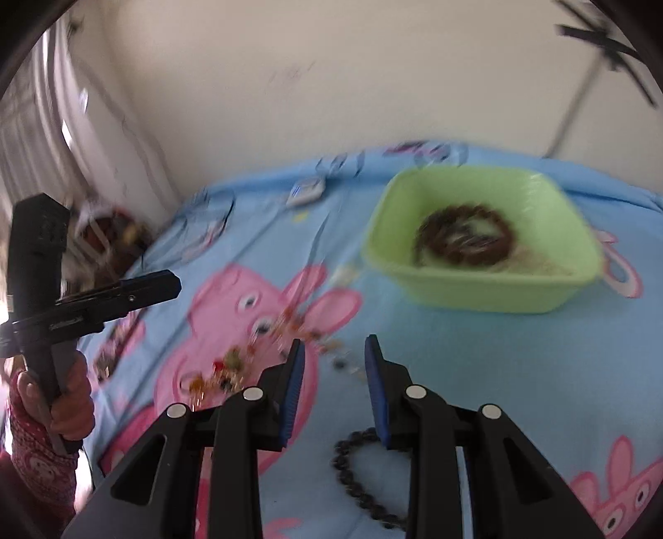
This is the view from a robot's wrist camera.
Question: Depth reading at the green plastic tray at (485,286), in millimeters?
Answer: 129 mm

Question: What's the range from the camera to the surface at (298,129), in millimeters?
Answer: 389 mm

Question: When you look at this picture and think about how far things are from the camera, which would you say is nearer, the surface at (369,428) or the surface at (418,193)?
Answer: the surface at (369,428)

